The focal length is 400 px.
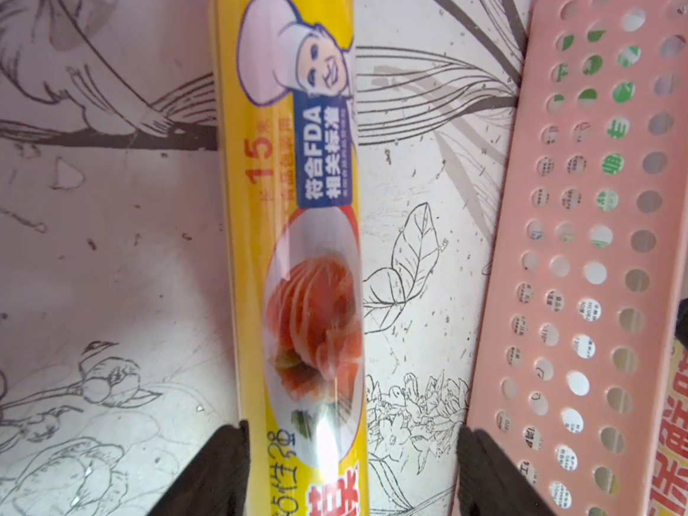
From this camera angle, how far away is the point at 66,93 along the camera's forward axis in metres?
0.100

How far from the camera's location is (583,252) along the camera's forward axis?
0.170m

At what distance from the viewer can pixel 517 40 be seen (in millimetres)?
200

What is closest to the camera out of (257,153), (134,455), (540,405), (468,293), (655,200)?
(257,153)

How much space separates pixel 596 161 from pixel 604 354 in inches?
3.01

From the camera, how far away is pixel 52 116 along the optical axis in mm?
99

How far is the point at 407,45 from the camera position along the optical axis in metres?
0.159

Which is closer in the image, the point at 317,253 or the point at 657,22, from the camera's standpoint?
the point at 317,253

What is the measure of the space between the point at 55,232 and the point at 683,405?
0.253 m

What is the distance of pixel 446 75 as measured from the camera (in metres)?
0.174

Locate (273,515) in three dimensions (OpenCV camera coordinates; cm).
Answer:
(-1.8, 6.3, 11.1)

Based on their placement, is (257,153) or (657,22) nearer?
(257,153)

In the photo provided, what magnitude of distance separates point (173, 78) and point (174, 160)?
2.2 cm

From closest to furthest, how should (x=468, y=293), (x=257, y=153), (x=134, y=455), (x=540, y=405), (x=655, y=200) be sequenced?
(x=257, y=153) → (x=134, y=455) → (x=655, y=200) → (x=540, y=405) → (x=468, y=293)

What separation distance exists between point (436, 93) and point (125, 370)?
0.153 metres

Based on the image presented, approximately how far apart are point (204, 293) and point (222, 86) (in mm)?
60

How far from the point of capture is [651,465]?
0.145m

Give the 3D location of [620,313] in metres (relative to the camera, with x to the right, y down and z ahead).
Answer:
(0.110, 0.020, 0.157)

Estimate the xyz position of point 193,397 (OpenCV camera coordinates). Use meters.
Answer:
(-0.047, 0.040, 0.130)

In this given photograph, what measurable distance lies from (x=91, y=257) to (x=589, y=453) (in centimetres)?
18.9

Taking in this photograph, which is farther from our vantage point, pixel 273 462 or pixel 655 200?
pixel 655 200

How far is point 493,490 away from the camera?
3.07 inches

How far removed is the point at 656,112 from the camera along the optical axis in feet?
0.491
